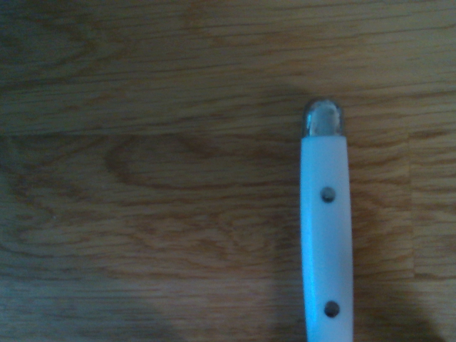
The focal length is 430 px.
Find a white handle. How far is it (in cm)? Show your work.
Pixel: (325, 219)
Endpoints: (302, 240), (351, 238)
Apparent span = sqrt((351 - 302)**2 + (240 - 238)**2) = 49 px
Physical span ~ 1.5 cm
Depth = focal length * physical span / apparent span = 430 * 1.5 / 49 = 13.2 cm
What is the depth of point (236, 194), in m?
0.15
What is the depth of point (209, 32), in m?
0.16
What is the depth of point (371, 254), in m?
0.15
